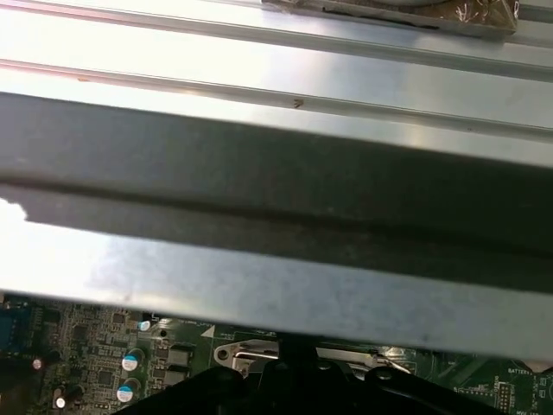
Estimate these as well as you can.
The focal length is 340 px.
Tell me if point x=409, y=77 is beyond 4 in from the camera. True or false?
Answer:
True
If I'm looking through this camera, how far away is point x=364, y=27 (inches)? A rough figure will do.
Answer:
9 in
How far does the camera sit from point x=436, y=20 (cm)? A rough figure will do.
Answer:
21 cm
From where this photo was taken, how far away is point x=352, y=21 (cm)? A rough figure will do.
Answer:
22 cm
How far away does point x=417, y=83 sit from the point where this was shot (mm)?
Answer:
216 mm
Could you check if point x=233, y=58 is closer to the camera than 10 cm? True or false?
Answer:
False
